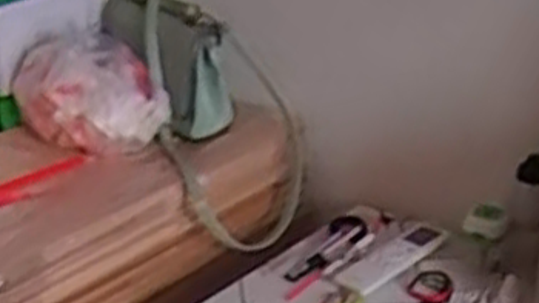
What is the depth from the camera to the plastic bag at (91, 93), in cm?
149.2
